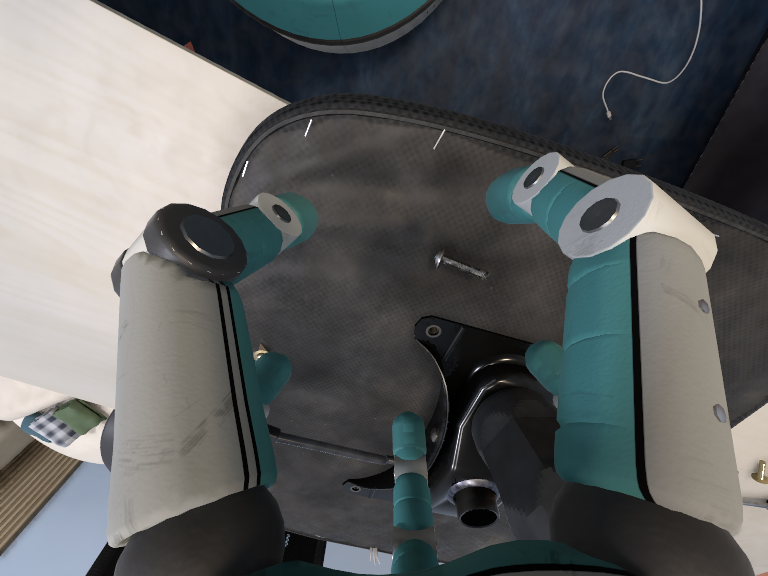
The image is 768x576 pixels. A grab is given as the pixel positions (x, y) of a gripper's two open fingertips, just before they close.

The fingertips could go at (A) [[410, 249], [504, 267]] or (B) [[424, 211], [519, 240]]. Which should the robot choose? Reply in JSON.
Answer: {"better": "A", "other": "misses"}

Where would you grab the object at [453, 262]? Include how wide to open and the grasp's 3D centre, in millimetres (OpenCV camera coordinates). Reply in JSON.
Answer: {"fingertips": [[450, 277], [464, 240]], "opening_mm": 28, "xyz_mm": [50, -19, 212]}

